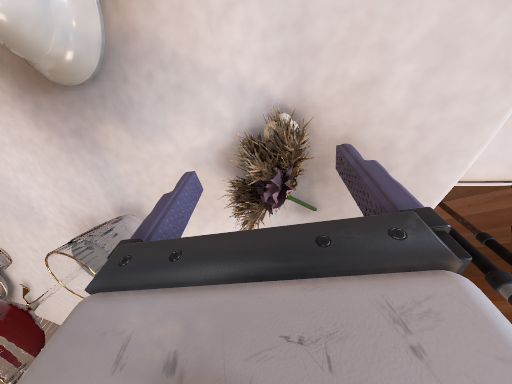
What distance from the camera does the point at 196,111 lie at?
200mm

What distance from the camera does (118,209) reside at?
11.61 inches

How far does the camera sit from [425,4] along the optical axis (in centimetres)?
13.1

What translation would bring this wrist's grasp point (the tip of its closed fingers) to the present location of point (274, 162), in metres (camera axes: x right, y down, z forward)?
(0.010, -0.007, 0.008)

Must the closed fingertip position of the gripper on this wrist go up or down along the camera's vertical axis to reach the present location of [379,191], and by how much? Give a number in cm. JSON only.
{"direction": "down", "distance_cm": 1.8}

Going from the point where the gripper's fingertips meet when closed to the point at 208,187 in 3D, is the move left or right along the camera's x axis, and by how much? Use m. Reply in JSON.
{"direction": "left", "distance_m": 0.067}

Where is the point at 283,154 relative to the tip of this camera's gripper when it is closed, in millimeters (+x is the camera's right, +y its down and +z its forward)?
(16, -12, 0)

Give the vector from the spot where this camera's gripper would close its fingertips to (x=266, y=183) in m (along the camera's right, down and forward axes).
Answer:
(0.002, 0.011, -0.001)

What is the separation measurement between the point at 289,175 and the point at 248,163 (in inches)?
1.35

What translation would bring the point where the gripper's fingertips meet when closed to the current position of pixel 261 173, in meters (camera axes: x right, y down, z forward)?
(-0.002, 0.003, 0.000)

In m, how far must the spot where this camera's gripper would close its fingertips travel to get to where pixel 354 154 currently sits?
0.065

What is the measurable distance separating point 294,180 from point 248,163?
44 millimetres

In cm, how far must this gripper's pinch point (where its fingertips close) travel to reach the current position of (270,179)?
1.0

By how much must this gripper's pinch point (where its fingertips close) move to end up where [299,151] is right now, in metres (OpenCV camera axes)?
(0.028, -0.013, -0.006)

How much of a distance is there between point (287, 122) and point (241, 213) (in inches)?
3.38

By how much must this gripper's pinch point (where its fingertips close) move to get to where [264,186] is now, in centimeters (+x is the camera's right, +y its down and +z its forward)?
(0.1, 1.4, 0.5)

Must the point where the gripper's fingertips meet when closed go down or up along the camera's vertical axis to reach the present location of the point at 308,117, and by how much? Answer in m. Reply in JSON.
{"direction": "up", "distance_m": 0.053}

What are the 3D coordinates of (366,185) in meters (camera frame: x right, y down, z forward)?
(0.056, -0.003, 0.094)

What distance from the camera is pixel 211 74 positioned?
0.181 metres

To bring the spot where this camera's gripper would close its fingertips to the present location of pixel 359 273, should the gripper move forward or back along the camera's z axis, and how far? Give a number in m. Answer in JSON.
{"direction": "back", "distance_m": 0.103}
